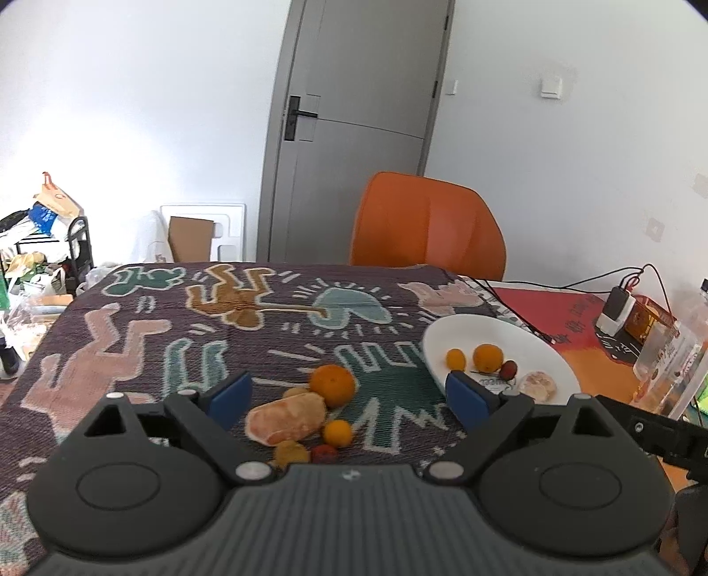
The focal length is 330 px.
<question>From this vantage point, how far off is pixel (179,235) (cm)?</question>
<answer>151.1 cm</answer>
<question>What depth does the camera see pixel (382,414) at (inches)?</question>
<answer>11.7 in</answer>
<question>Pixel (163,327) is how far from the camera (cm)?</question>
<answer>34.6 cm</answer>
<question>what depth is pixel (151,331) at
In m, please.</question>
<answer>0.335 m</answer>
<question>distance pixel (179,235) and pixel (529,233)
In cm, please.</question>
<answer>159.7 cm</answer>
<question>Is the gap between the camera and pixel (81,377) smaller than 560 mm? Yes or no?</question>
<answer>yes</answer>
